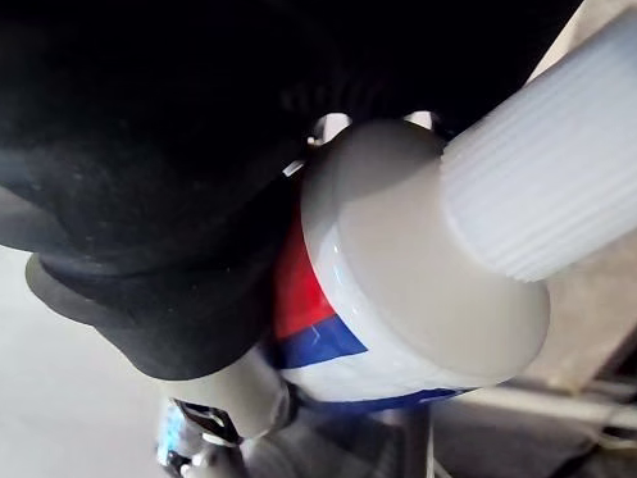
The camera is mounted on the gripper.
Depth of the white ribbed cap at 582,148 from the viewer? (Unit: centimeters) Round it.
5 cm
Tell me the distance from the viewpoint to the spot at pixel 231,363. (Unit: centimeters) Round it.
8 cm
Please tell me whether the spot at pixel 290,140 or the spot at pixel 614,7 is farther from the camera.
the spot at pixel 614,7
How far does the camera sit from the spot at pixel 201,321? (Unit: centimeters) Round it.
7 cm
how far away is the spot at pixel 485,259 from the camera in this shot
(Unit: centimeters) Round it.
6 cm
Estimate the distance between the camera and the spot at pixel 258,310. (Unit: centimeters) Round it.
8 cm
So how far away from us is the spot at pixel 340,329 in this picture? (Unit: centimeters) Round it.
7 cm
